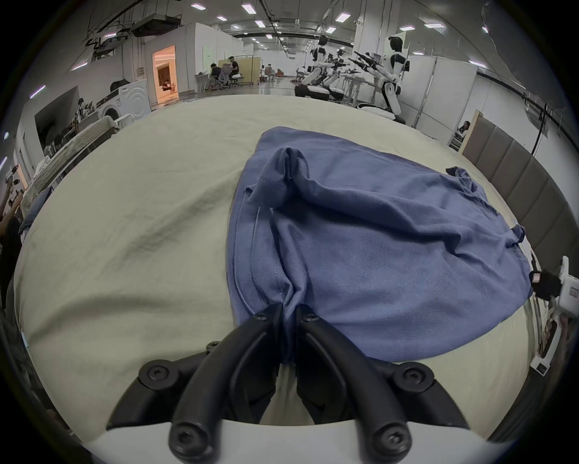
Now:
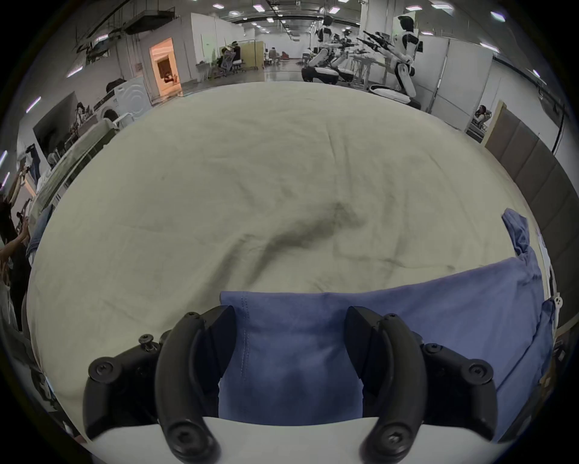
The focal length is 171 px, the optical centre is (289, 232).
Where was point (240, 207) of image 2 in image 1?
[249, 157]
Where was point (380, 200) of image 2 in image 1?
[342, 160]
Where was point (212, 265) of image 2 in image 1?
[231, 178]
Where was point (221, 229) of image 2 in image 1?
[237, 165]
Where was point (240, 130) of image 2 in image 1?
[246, 124]
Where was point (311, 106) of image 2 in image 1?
[300, 113]
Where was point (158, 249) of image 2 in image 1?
[188, 176]
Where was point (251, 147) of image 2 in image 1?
[255, 133]
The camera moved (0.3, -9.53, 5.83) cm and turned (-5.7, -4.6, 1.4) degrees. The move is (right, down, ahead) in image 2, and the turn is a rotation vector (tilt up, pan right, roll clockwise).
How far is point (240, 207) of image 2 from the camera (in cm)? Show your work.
Match in image 1: (249, 157)
Lens distortion: too large to triangulate
Estimated depth ≈ 13.9 cm
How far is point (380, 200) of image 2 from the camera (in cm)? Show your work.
Match in image 1: (342, 160)
Lens distortion: too large to triangulate
Estimated depth ≈ 14.7 cm
